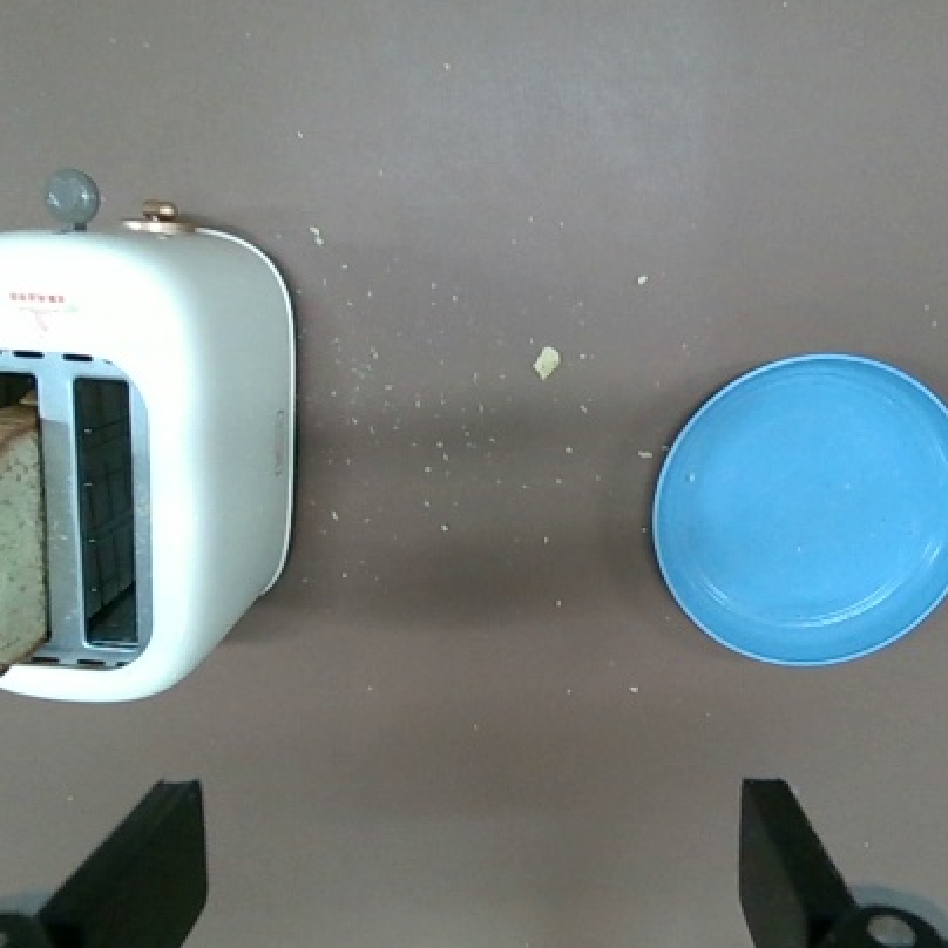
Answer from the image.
<question>Tell me how much farther the gripper must advance to line up with the blue plate at <815, 515>. Measure in m. Digits only.</question>
<answer>0.406</answer>
<question>From this vantage point, how far off is the white toaster at <146, 329> (m)? Digits only.</question>
<answer>0.393</answer>
<question>Would you say the white toaster at <146, 329> is left or right of the gripper?</question>
<answer>left</answer>
